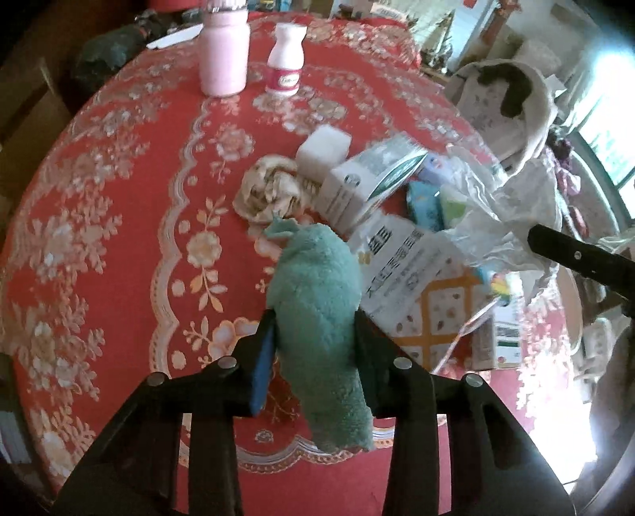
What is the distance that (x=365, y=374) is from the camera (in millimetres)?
85

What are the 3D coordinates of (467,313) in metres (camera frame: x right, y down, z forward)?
(0.108, 0.038, 0.145)

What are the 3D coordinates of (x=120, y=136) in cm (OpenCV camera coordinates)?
(-24.8, -15.8, 21.0)

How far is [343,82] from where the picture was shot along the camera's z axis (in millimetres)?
350

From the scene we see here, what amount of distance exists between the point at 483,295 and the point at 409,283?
59mm

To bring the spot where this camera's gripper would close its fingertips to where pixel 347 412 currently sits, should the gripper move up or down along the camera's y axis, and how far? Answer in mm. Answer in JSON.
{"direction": "down", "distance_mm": 33}

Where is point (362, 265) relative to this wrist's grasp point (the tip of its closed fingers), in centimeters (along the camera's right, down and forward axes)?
(3.6, -3.1, 4.4)

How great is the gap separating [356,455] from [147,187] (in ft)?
0.935

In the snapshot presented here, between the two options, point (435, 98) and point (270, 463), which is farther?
point (435, 98)

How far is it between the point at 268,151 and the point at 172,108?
177mm

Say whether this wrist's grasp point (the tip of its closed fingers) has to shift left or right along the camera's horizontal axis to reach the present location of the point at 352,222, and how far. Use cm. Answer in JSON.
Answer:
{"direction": "right", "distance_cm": 2.9}

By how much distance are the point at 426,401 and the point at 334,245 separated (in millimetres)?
85

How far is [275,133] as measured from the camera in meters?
0.247

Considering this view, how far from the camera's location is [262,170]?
0.166 metres

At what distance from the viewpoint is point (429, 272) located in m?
0.168

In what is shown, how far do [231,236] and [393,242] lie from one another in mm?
125

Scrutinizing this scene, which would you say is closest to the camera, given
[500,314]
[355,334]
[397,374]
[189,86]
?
[397,374]

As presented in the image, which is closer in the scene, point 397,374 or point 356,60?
point 397,374

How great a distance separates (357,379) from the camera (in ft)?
0.323

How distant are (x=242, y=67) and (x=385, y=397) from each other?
1.227 feet

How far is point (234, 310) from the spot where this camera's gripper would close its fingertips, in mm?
61

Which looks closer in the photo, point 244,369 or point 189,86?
point 244,369

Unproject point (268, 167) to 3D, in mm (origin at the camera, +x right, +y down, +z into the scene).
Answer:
(-33, -67, 168)

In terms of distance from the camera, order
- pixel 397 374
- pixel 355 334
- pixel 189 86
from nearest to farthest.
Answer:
pixel 397 374 → pixel 355 334 → pixel 189 86

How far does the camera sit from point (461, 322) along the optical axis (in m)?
0.145

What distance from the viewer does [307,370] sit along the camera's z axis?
0.099 meters

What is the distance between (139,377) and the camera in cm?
12.3
